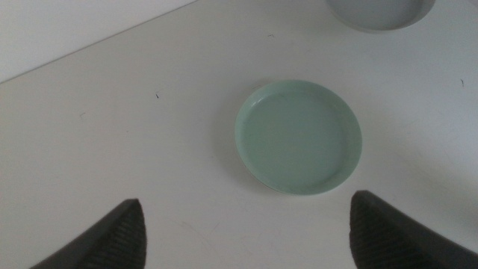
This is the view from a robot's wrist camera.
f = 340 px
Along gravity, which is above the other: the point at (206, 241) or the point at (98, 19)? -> The point at (98, 19).
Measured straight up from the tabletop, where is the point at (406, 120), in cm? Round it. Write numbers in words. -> Zero centimetres.
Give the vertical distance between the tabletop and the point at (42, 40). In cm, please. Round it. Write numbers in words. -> Five centimetres.
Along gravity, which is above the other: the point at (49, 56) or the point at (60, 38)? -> The point at (60, 38).
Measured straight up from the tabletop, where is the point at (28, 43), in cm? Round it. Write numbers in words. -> Six centimetres.
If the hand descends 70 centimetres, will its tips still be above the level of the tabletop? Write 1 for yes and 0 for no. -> 0.
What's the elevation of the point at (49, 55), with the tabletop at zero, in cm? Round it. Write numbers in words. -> Two centimetres.
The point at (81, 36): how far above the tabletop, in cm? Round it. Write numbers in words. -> Three centimetres.
